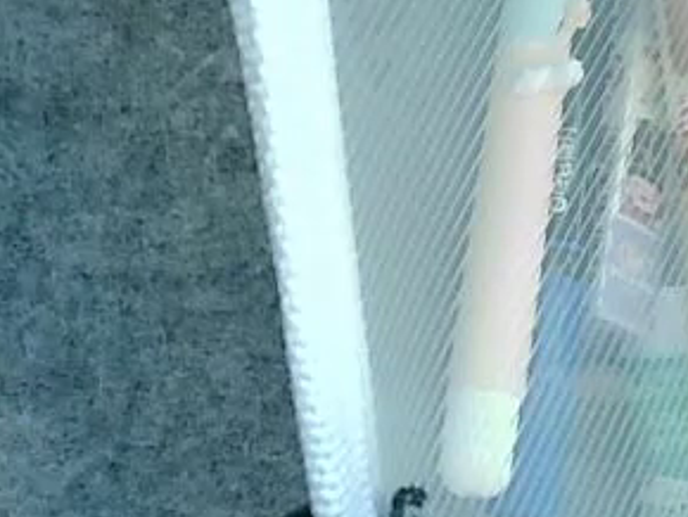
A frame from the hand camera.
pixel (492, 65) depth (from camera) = 180 millimeters
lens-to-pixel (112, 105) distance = 202 millimeters
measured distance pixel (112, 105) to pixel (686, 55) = 103 millimeters
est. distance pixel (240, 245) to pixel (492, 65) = 56 millimeters
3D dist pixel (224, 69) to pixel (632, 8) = 74 millimeters
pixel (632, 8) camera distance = 189 millimeters
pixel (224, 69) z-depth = 204 millimeters
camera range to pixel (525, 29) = 183 millimeters
